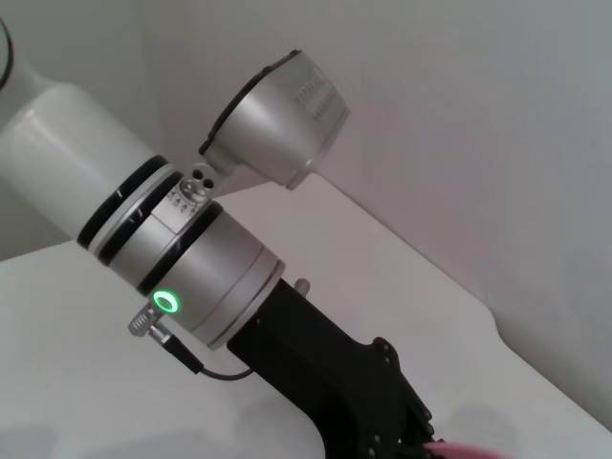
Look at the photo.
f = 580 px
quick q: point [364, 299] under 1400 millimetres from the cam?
yes
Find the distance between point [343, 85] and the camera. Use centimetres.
I'd estimate 69.1 centimetres.
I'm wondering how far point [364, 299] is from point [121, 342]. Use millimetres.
Roughly 246 millimetres.
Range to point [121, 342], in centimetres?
That's 56.9 centimetres.
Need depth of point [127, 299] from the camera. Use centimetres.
Depth: 62.4 centimetres.
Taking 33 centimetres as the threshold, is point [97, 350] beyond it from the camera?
yes
